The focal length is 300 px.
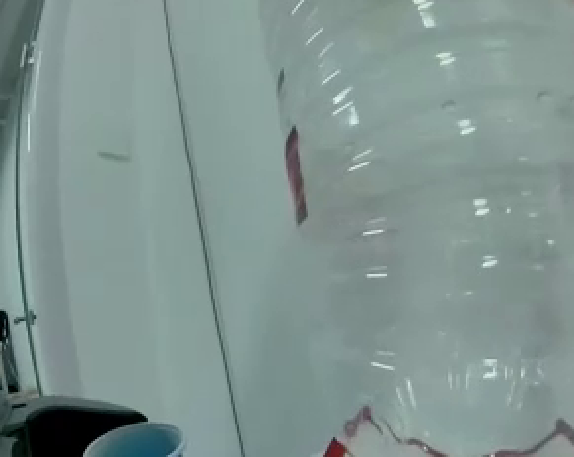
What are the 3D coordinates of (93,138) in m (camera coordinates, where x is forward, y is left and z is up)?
(0.628, 0.427, 0.235)

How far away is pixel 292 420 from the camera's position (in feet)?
1.373

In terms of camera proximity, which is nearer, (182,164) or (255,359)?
(255,359)

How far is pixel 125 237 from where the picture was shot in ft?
2.093

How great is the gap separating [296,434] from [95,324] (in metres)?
0.471

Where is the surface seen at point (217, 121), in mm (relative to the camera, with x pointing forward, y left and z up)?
(578, 124, 208)

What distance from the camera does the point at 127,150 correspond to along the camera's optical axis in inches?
27.29

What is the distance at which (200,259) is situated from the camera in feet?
1.867

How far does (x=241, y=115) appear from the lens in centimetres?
54.8

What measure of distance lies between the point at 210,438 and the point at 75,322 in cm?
38.7

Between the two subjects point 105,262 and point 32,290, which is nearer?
point 32,290

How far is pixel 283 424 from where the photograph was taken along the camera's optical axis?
0.426 m

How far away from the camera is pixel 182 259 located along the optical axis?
0.595 metres

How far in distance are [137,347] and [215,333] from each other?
22.8 cm

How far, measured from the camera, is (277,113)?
1.671 feet

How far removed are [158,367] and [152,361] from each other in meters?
0.022

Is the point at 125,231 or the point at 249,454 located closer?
the point at 249,454

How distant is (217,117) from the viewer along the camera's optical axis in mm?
579

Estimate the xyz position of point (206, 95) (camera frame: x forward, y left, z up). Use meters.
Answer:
(0.602, 0.150, 0.273)

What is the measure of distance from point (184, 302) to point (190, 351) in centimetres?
10.7

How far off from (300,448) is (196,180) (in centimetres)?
53.6
